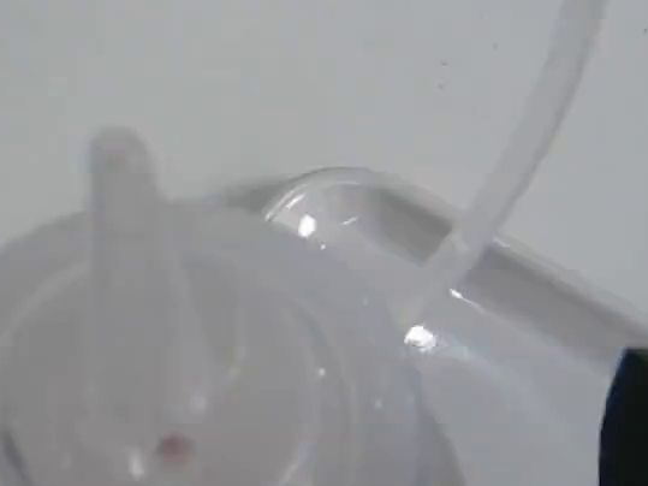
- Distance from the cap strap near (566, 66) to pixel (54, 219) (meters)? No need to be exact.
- 0.19 meters
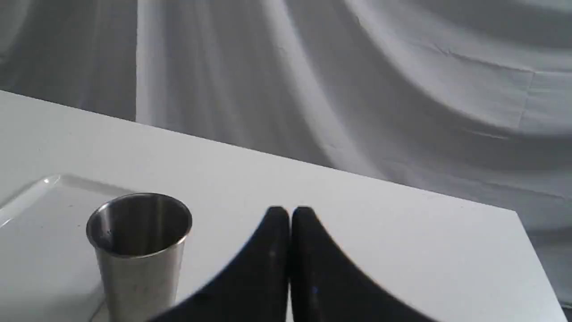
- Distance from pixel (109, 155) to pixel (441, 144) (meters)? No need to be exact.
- 0.78 meters
